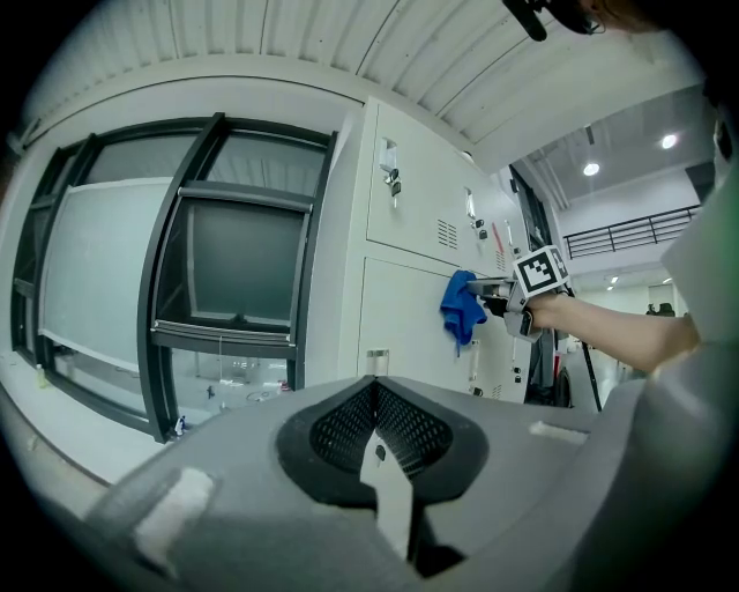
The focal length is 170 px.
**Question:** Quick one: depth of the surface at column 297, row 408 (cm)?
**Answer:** 7.0 centimetres

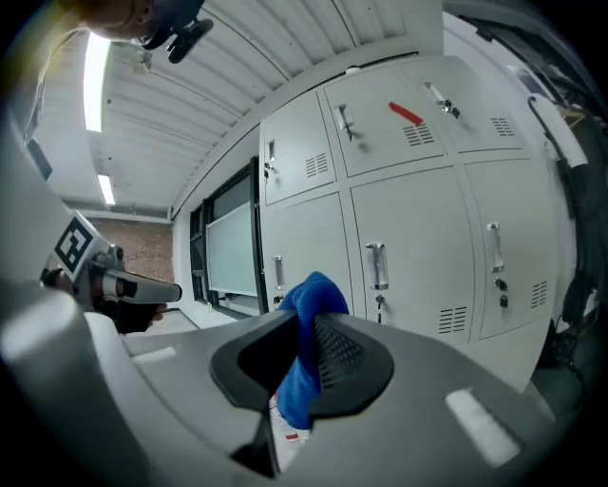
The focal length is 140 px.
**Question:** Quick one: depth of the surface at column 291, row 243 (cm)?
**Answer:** 42.1 centimetres

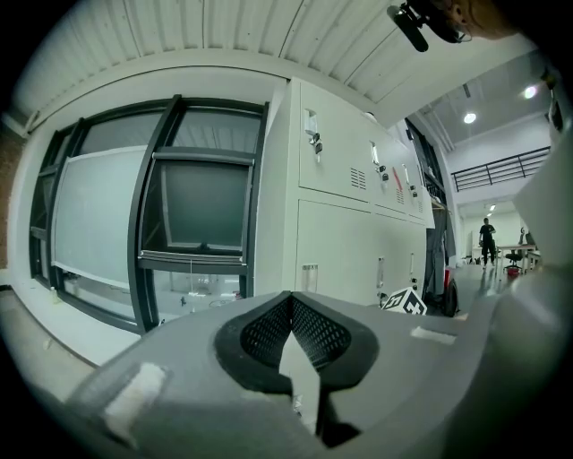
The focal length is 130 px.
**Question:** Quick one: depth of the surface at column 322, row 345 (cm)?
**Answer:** 6.7 centimetres

